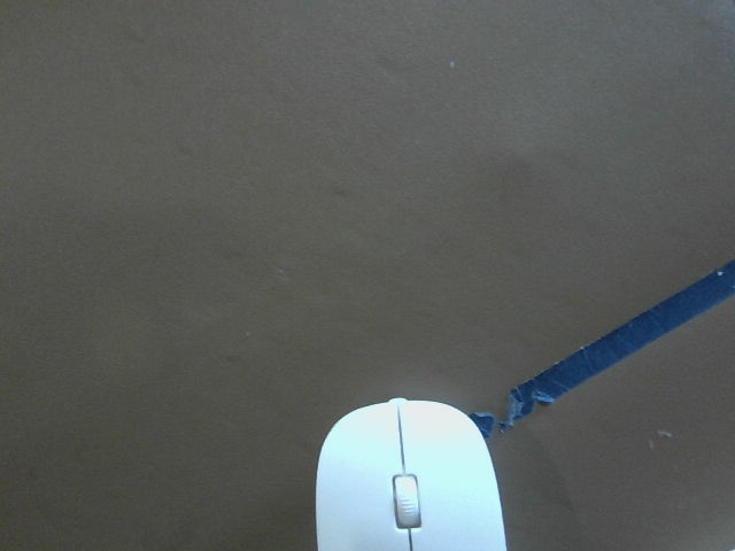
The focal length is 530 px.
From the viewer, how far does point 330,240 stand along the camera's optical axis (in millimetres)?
178

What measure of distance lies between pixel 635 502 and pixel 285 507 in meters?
0.118

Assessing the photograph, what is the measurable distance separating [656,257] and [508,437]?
0.076 meters

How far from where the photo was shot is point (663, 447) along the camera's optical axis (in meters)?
0.177

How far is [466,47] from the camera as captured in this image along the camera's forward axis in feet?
0.565

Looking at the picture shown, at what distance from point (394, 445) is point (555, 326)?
6.5 centimetres

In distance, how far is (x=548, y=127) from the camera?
0.566ft

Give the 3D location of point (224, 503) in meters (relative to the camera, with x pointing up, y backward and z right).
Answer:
(-0.078, -0.184, -0.049)

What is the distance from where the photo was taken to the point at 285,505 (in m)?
0.183

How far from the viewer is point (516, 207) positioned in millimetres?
174

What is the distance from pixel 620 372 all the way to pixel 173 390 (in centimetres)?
15.0

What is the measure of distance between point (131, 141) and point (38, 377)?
8.8 cm

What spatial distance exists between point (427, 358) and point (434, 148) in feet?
0.228

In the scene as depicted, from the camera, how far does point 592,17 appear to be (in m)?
0.170

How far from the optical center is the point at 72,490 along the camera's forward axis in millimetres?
186

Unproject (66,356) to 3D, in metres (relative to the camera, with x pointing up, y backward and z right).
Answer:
(-0.027, -0.184, -0.104)

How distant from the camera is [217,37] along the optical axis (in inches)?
6.91

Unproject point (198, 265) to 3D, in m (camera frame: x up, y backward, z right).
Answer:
(0.004, -0.180, -0.057)
